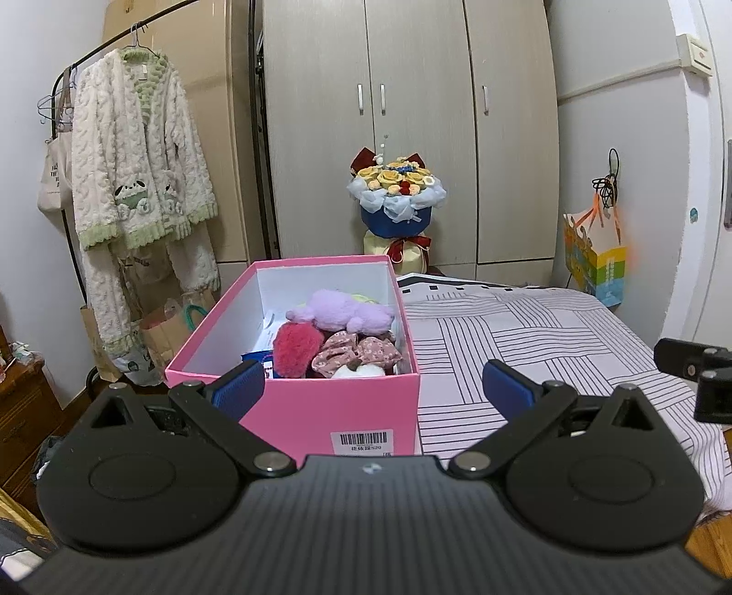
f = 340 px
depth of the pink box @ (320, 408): 23.9 cm
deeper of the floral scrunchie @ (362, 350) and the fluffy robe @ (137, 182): the fluffy robe
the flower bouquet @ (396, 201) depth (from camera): 85.5 cm
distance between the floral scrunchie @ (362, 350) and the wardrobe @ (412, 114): 94.5 cm
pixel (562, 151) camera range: 110.9 cm
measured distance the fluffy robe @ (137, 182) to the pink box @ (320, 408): 93.8 cm
